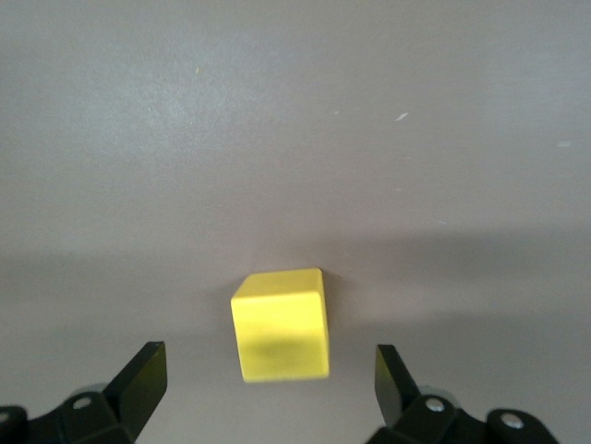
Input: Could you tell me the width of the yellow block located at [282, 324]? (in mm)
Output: It measures about 50 millimetres.
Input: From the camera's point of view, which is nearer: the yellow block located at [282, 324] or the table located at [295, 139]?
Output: The yellow block is closer to the camera.
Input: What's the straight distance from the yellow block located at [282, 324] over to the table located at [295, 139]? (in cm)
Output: They're about 11.2 centimetres apart.
